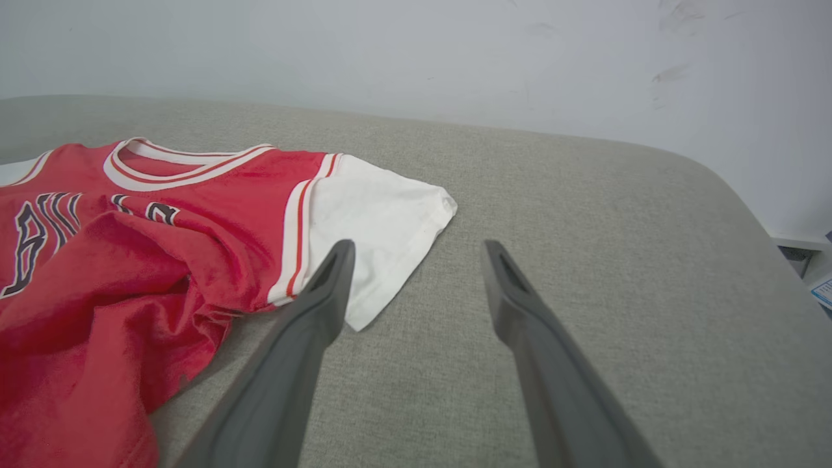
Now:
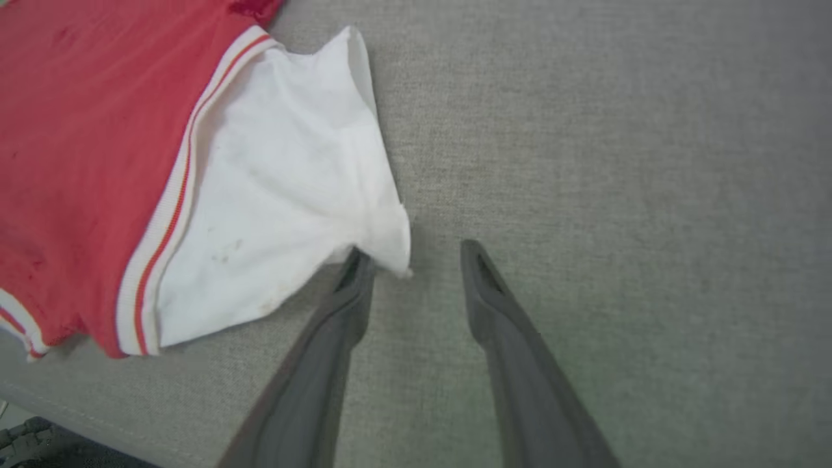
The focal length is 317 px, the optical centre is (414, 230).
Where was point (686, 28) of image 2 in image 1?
[670, 413]
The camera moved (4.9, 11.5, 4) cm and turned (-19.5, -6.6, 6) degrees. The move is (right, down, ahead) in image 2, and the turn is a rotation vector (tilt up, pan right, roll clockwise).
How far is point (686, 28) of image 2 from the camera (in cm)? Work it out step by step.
In image 1: (670, 413)
Lens distortion: too large to triangulate
Estimated depth: about 13.2 cm
